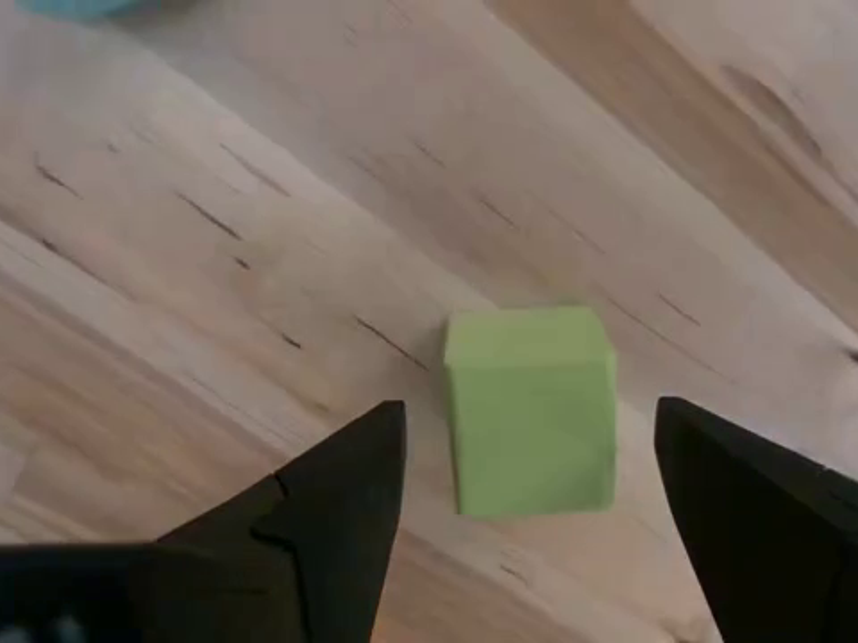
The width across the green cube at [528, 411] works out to 3.0 cm.
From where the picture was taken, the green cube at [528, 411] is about 10.0 cm away.
